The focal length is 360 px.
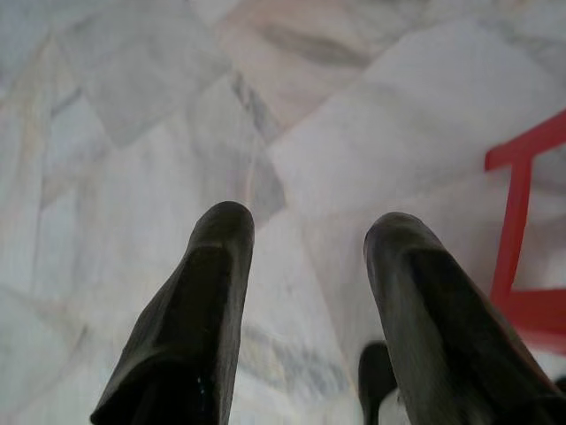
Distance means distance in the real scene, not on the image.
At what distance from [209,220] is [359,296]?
1.943ft

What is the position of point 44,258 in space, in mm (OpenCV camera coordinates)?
(-541, 102, 803)

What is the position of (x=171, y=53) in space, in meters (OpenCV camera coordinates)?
(-0.269, -0.378, 0.843)

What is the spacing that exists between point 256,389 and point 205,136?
0.518 m

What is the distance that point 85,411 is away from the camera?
70.7 cm

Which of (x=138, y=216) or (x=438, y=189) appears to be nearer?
(x=438, y=189)

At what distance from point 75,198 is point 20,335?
316mm

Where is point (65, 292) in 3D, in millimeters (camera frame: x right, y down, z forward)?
(-477, 173, 773)

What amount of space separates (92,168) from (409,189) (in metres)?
0.701

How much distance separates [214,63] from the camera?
2.691ft

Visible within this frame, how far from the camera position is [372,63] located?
76.6 cm

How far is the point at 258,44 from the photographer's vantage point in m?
0.814

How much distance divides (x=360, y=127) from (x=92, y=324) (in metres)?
0.685

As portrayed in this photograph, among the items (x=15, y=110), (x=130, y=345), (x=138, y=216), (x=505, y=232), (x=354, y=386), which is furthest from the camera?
(x=15, y=110)

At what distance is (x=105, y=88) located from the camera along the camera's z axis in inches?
33.66

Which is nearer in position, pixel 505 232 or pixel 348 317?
pixel 505 232

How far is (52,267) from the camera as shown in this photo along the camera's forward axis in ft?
2.602

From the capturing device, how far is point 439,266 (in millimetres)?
70

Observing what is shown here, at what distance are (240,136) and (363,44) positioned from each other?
1.122 ft

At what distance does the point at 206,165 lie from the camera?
0.764 m

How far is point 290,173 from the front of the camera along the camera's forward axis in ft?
2.359

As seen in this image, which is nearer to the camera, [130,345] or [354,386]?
[130,345]

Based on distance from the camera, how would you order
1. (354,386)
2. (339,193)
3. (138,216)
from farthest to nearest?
1. (138,216)
2. (339,193)
3. (354,386)
